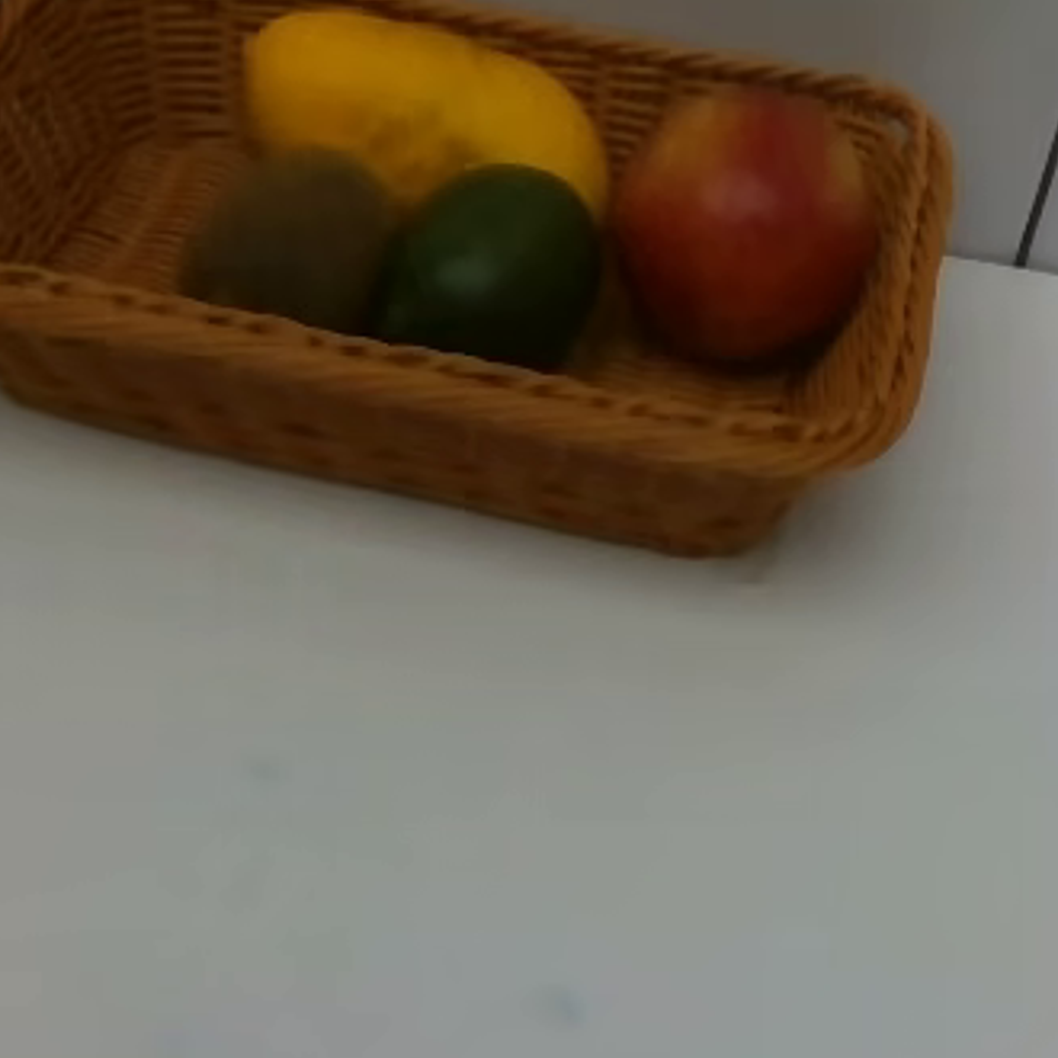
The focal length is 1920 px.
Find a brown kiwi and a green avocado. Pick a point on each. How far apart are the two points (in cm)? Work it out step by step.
Brown kiwi: pixel (293, 242), depth ≈ 54.6 cm
Green avocado: pixel (492, 274), depth ≈ 54.2 cm
Gap across the image ≈ 5.7 cm
Depth gap = 54.6 - 54.2 = 0.4 cm
Distance = √(gap across the image² + depth gap²) = √(5.7² + 0.4²) = 5.7 cm
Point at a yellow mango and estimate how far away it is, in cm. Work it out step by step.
Location: (421, 104)
Edges: (244, 81), (603, 152)
Size in pixels = √((603 - 244)² + (152 - 81)²) = 366 px
Actual size ≈ 11.7 cm
Distance = focal length × actual size / size in pixels = 1920 × 11.7 / 366 = 61.4 cm
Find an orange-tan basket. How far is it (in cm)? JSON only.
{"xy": [30, 200], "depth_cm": 60.7}
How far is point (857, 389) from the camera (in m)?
0.536
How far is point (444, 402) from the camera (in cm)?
50.2
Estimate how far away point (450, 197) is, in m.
0.560
